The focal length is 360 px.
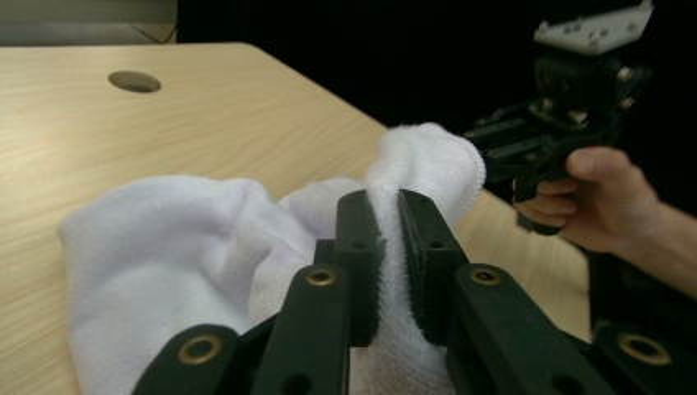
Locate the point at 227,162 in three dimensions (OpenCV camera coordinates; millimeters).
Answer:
(-115, -34, 338)

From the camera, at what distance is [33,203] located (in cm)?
23.2

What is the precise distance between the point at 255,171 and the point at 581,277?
0.378 metres

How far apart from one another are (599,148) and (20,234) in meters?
0.370

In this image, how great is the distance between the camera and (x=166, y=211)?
0.681 feet

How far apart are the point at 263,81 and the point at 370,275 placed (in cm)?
48.2

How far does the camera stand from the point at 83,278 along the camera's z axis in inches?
7.23

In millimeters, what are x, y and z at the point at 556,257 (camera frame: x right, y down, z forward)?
(245, 70, 419)

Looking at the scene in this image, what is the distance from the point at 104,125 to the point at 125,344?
0.222 metres

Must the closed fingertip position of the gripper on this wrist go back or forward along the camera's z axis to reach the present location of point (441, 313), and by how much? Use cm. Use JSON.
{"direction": "back", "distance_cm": 3.6}

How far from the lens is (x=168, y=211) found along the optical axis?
208 mm

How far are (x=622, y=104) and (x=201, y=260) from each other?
0.949ft

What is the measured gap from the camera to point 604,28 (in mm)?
218

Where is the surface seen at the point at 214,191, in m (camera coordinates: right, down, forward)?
(-0.086, -0.004, 0.229)

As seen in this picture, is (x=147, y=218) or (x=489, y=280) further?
(x=147, y=218)

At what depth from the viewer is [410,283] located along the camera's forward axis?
0.274 feet

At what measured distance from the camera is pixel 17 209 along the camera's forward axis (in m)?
0.225

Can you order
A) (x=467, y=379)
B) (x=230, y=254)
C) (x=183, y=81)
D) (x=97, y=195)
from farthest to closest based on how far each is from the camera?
(x=183, y=81) → (x=97, y=195) → (x=230, y=254) → (x=467, y=379)

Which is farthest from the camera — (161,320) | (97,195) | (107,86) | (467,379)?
(107,86)

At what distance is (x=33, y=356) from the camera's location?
17.1cm

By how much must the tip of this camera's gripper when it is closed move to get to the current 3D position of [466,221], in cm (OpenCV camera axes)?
(12.4, 1.9, 29.4)

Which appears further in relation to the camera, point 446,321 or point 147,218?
point 147,218

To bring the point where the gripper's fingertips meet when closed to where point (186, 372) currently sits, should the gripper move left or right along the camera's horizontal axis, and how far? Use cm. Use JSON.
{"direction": "left", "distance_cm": 3.2}

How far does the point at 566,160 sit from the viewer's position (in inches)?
9.34

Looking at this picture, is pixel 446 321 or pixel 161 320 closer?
pixel 446 321

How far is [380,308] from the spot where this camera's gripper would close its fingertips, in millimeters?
37

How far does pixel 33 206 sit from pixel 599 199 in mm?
393
